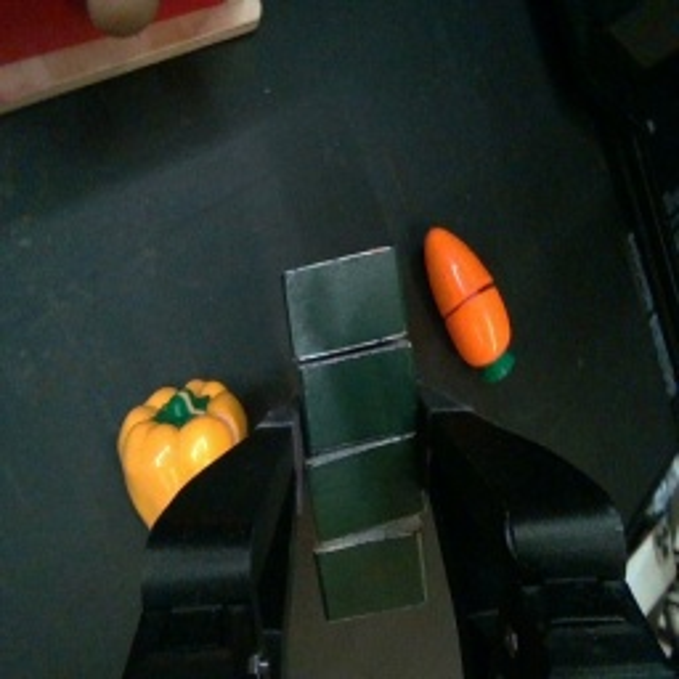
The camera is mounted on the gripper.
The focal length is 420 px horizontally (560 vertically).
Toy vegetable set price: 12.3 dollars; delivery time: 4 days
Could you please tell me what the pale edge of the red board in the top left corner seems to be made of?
It seems to be wood.
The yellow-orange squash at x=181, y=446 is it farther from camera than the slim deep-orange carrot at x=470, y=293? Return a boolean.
False
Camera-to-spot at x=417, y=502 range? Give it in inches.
5.0 inches or so.
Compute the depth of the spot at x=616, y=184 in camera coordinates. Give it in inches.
Roughly 14.9 inches from the viewpoint.
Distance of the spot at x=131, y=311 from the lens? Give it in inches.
I'd estimate 7.8 inches.
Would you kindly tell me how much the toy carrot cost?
The photo can't show that.
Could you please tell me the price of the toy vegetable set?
12.3 dollars
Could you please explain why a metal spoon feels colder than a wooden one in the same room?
Metal conducts heat away from your hand faster than wood does.
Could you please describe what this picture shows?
A black gripper reaches over a dark surface with a toy carrot on the right, a yellow-orange toy pepper on the left, and part of a red board with a pale wooden edge in the top left corner.
